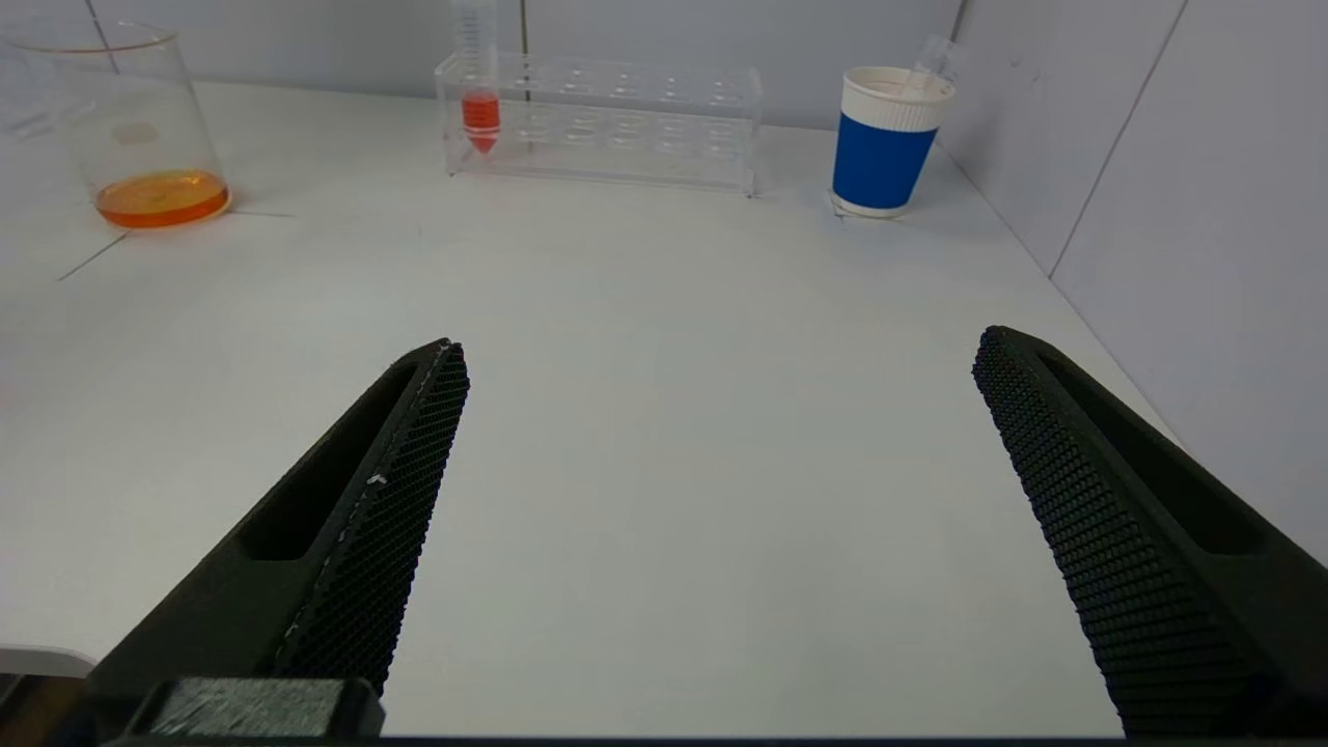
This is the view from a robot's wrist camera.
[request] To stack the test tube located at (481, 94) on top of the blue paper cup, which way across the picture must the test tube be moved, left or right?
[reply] right
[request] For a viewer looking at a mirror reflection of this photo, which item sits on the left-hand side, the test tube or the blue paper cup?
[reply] the blue paper cup
